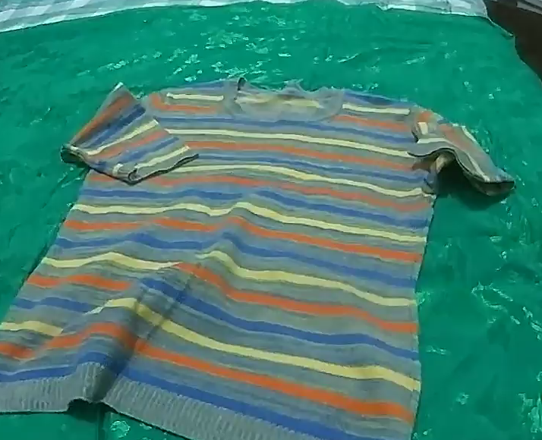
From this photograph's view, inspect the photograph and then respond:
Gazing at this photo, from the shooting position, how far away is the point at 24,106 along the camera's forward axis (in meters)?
0.75

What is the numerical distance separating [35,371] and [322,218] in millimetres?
298

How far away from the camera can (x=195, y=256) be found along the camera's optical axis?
41.4cm

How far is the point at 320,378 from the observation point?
31.9 centimetres

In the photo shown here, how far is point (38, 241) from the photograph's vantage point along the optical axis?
452 mm

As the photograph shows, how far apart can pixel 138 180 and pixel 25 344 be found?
23.3 cm

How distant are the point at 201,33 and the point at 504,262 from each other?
32.33 inches

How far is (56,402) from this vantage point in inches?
12.03

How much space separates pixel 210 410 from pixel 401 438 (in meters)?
0.13

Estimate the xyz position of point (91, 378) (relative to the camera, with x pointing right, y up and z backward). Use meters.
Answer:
(-0.129, -0.108, -0.301)

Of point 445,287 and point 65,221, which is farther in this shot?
point 65,221

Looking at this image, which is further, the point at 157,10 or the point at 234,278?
the point at 157,10

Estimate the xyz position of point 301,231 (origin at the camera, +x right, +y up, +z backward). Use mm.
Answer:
(29, -11, -443)

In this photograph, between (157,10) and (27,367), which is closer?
(27,367)

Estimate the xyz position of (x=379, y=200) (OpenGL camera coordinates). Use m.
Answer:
(0.111, 0.023, -0.478)

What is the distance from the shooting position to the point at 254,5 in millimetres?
1188

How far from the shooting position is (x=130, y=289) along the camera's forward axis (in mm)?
358

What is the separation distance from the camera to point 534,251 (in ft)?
1.35

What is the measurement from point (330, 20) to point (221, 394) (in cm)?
94.8

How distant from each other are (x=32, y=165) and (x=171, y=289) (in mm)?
352

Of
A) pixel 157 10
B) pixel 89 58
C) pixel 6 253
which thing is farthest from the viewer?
pixel 157 10

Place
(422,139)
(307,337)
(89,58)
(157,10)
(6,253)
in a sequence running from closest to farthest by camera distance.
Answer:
(307,337)
(6,253)
(422,139)
(89,58)
(157,10)

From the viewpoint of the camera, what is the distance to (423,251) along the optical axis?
1.378ft
